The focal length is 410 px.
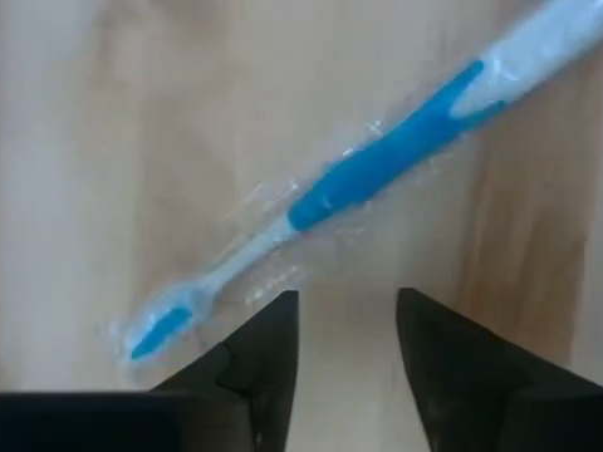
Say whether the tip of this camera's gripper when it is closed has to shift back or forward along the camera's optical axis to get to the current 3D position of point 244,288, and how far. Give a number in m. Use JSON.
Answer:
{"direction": "forward", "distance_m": 0.018}

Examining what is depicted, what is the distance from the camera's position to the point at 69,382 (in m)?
0.154

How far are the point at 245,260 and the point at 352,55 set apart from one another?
6.7cm

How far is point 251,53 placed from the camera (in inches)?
4.79

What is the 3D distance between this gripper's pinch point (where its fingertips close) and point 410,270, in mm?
18

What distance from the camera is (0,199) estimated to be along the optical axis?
0.523 ft

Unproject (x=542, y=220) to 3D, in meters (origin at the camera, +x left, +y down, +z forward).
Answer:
(-0.060, -0.001, 0.098)

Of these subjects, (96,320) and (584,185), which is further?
(96,320)

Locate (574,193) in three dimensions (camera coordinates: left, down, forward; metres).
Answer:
(-0.066, -0.008, 0.096)

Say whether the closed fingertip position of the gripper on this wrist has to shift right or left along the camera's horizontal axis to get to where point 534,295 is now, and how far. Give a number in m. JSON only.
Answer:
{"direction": "right", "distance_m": 0.045}

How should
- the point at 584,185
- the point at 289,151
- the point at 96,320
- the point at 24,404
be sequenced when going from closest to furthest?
the point at 24,404 → the point at 584,185 → the point at 289,151 → the point at 96,320

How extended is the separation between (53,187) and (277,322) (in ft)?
0.374

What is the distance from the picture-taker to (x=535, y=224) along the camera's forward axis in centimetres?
9.9

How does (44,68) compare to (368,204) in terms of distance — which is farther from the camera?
(44,68)

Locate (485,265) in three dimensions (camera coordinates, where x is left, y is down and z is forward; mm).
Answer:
(-48, 10, 104)

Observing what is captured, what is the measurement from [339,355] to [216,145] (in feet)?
0.243

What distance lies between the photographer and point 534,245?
3.92 inches

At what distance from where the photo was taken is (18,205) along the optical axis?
6.17 inches

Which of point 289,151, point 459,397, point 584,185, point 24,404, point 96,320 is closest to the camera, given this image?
point 24,404

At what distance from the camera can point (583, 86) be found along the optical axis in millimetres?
94

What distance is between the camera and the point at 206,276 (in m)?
0.131

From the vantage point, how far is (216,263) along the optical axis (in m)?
0.130

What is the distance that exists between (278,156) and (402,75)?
0.135ft

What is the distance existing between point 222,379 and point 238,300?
0.223ft

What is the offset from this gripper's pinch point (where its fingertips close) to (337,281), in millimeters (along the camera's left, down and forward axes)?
(3, -4, 8)

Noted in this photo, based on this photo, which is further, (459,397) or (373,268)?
(373,268)

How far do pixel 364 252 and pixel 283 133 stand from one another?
0.042 metres
